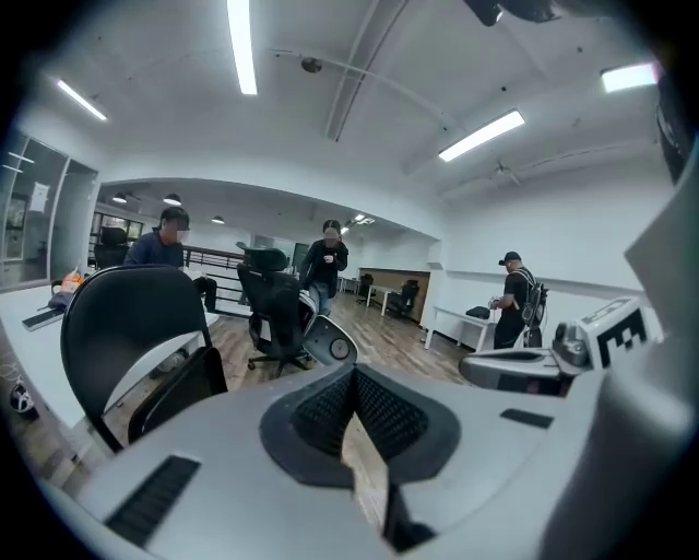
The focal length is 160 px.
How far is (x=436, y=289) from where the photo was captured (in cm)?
355.3

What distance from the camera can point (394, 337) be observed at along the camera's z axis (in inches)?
114.60

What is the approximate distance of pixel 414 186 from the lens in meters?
3.110

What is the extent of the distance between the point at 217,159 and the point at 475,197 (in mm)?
5064

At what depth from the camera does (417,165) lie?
261.4 centimetres

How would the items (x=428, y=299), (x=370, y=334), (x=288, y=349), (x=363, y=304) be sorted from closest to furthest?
(x=288, y=349) < (x=370, y=334) < (x=428, y=299) < (x=363, y=304)

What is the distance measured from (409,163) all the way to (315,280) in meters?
3.003

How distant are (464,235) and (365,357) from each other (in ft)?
10.022

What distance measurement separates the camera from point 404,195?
3.063m

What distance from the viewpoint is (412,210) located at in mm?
3136

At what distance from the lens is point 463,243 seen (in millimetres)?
2993

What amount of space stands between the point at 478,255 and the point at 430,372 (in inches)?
91.39

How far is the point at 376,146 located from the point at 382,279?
13.558 ft

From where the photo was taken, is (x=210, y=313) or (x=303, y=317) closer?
(x=303, y=317)

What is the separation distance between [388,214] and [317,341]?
2.646m

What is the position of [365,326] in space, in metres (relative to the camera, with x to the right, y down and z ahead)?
(0.279, 0.921, 3.296)

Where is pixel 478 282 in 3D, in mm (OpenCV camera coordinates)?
(2381, 24, 2649)

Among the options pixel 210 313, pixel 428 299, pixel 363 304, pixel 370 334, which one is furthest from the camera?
pixel 363 304

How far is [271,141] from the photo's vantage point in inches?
89.26

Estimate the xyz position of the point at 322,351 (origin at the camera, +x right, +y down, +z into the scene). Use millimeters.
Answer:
(-231, 561, 1250)

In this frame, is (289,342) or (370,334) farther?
(370,334)

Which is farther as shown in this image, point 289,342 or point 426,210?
point 426,210

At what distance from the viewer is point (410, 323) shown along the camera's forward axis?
13.529 feet
